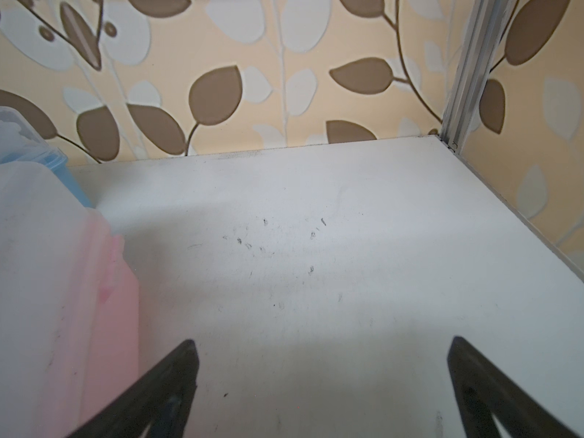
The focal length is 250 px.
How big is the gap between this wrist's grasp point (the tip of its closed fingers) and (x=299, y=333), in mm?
107

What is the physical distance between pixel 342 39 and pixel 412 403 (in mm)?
431

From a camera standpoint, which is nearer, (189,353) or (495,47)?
(189,353)

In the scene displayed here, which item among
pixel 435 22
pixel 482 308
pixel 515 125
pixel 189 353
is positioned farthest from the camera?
pixel 435 22

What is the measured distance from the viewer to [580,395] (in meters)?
0.141

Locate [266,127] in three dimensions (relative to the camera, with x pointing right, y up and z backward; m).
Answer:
(-0.044, 0.157, -0.457)

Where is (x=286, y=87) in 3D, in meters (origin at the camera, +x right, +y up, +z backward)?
(-0.008, 0.208, -0.418)

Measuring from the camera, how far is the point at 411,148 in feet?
1.329

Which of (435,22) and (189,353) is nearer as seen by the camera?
(189,353)

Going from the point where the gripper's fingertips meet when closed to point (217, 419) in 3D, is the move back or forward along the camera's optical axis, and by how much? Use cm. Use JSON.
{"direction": "forward", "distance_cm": 6.9}

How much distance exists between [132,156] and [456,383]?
57.0 cm

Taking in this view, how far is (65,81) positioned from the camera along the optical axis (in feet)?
1.384

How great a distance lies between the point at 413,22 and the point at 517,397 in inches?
17.87

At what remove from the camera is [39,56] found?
1.323 ft

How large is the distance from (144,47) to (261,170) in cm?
24.4

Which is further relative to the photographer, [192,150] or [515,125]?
[192,150]

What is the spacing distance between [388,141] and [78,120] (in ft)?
1.786

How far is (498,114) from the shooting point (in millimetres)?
335

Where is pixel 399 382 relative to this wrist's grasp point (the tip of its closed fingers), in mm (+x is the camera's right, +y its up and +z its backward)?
(64, -54, -67)

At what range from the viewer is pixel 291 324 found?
0.203 meters

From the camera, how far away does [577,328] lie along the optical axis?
16.8 cm

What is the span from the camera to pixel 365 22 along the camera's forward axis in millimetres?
358

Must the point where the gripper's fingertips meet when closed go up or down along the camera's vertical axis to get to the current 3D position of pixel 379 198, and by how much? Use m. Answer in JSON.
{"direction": "up", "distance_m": 0.074}

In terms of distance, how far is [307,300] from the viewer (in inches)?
8.54

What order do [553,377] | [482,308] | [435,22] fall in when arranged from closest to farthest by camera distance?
[553,377]
[482,308]
[435,22]

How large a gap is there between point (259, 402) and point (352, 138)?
0.419 meters

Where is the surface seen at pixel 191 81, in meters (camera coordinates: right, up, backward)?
(-0.162, 0.210, -0.416)
